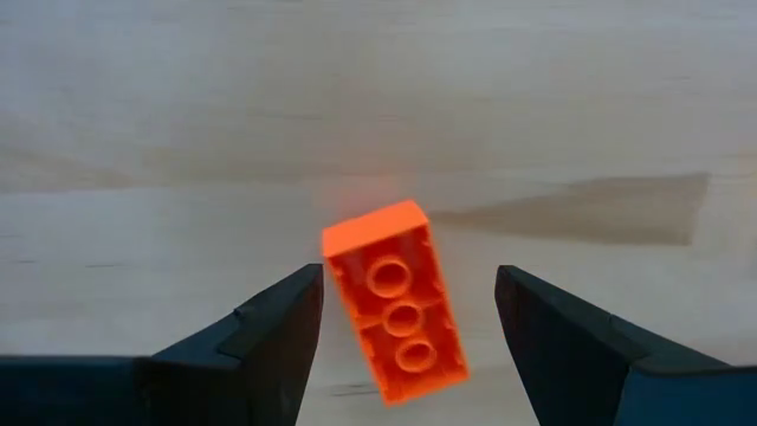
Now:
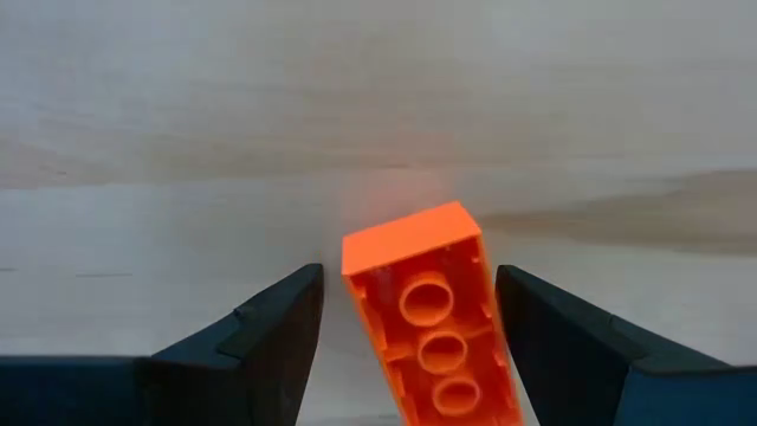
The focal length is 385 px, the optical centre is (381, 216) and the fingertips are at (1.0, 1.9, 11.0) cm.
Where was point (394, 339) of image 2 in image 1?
[365, 309]
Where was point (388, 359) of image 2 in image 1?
[360, 327]
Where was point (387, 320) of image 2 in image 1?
[358, 293]
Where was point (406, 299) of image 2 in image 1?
[373, 276]
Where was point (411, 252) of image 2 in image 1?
[376, 238]
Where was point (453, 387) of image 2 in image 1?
[412, 348]
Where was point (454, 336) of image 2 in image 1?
[412, 306]
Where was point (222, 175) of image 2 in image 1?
[217, 181]
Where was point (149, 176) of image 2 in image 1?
[154, 182]
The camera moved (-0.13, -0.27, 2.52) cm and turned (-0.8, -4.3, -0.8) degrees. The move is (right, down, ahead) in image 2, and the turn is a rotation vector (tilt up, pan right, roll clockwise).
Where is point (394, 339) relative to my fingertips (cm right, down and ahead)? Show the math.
In image 1: (365, 309)
Lens distortion: small
With the camera's turn undone = (365, 309) rotated by (0.8, 4.3, 0.8) degrees = (393, 303)
Shift in y = 303 - 339 = -36 px
Pixels from centre = 303 - 216 = 87 px
Depth = (focal length * move down - pixels from centre * move ahead) / shift = (385 * (-0.27) - 87 * 2.52) / (-36) = (-103.95 - 219.24) / (-36) = -323.19 / (-36) = 9.0 cm
Right of the camera = (x - centre x) * depth / focal length = (394 - 381) * 9.0 / 385 = 0.3 cm
Down from the camera = (y - centre y) * depth / focal length = (339 - 216) * 9.0 / 385 = 2.9 cm
Offset = (right, down, depth) - fingertips = (0.3, 2.9, 9.0) - (1.0, 1.9, 11.0) = (-0.7, 1.0, -2.0) cm
Would closing now pinch that exact spot? yes
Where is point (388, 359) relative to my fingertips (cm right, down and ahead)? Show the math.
In image 1: (360, 327)
Lens distortion: small
With the camera's turn undone = (360, 327) rotated by (0.8, 4.3, 0.8) degrees = (387, 321)
Shift in y = 321 - 359 = -38 px
Pixels from centre = 321 - 216 = 105 px
Depth = (focal length * move down - pixels from centre * move ahead) / shift = (385 * (-0.27) - 105 * 2.52) / (-38) = (-103.95 - 264.6) / (-38) = -368.55 / (-38) = 9.7 cm
Right of the camera = (x - centre x) * depth / focal length = (388 - 381) * 9.7 / 385 = 0.2 cm
Down from the camera = (y - centre y) * depth / focal length = (359 - 216) * 9.7 / 385 = 3.6 cm
Offset = (right, down, depth) - fingertips = (0.2, 3.6, 9.7) - (1.0, 1.9, 11.0) = (-0.8, 1.7, -1.3) cm
Would closing now pinch that exact spot? maybe
